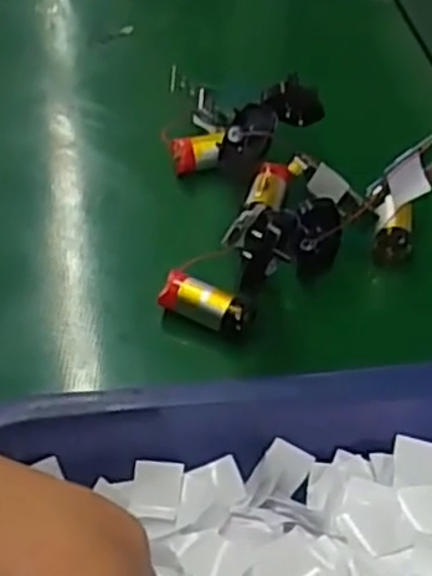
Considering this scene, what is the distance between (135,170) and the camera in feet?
1.343

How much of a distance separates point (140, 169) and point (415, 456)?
0.209 metres

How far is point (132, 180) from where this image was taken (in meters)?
0.412

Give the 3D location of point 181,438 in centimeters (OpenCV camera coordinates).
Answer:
(-1.1, 4.8, 25.9)

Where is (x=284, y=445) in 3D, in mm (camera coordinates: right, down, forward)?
(22, 50, 263)

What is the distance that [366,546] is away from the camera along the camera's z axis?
24.5 centimetres

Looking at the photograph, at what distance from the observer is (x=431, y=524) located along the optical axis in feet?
0.811

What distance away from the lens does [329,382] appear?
0.871 feet

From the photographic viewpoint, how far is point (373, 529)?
0.248 metres

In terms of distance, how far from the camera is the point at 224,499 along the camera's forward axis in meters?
0.255

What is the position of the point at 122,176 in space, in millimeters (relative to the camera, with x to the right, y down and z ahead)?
(-47, -55, 412)

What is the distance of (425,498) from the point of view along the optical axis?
0.252 m

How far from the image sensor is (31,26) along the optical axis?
476mm

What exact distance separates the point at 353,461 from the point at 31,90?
266 millimetres

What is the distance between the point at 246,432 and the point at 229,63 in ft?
1.674
